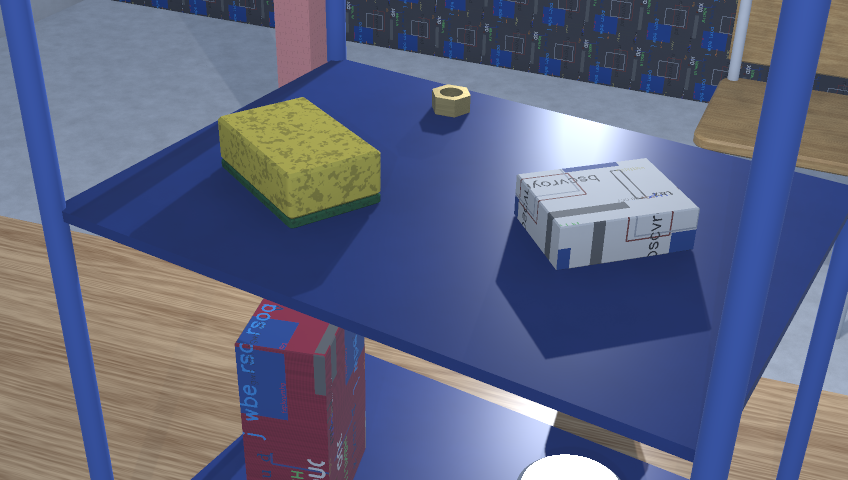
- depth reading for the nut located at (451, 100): 0.771 meters
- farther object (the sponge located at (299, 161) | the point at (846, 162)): the point at (846, 162)
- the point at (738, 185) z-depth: 0.695 meters
